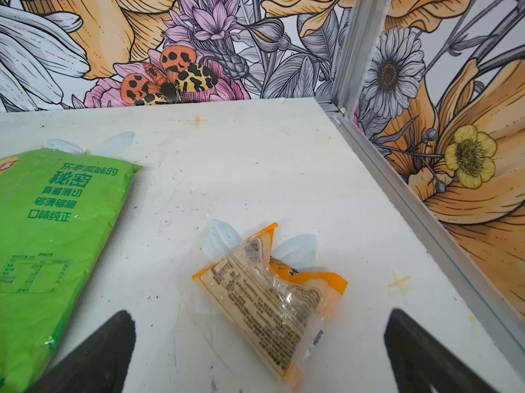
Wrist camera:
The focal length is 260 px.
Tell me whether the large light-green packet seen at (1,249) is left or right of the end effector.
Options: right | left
left
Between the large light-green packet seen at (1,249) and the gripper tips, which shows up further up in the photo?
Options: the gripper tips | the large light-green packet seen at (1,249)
the large light-green packet seen at (1,249)
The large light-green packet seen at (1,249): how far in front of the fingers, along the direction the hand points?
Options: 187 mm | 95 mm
95 mm
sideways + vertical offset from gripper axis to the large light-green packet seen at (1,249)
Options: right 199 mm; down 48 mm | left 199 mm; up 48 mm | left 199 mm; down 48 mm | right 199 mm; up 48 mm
left 199 mm; down 48 mm
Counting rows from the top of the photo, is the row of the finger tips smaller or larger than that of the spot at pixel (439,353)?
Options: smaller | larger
smaller
